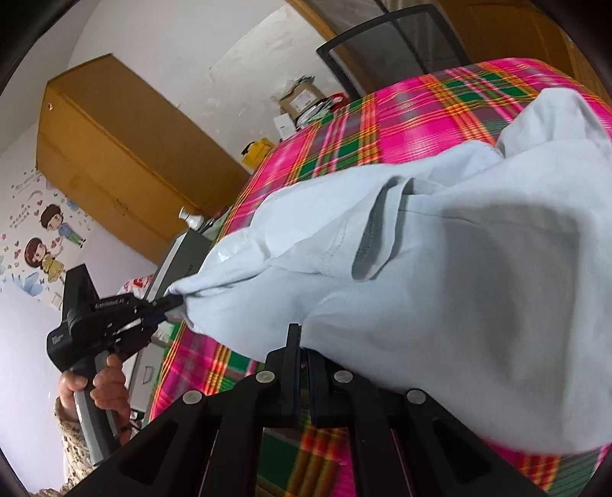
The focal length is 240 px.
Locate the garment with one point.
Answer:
(440, 245)

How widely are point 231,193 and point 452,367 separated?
144.9 cm

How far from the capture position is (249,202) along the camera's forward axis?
423 mm

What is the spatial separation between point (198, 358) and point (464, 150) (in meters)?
0.343

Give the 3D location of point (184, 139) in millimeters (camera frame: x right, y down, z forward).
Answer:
(-706, -760, 1105)

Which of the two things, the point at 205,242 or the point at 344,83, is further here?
the point at 205,242

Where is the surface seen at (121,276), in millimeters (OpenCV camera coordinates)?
(-1343, 62, 1347)

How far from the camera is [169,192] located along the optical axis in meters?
1.001

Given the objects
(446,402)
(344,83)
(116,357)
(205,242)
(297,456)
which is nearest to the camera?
(446,402)

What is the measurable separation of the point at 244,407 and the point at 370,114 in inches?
16.62

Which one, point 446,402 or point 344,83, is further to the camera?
point 344,83

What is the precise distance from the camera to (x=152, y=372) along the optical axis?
3.158 feet

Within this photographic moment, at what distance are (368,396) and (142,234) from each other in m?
1.658

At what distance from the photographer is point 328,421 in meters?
0.065

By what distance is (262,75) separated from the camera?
951mm

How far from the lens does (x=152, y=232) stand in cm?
125.5

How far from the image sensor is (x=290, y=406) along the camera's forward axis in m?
0.068

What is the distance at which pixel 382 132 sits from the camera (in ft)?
0.889
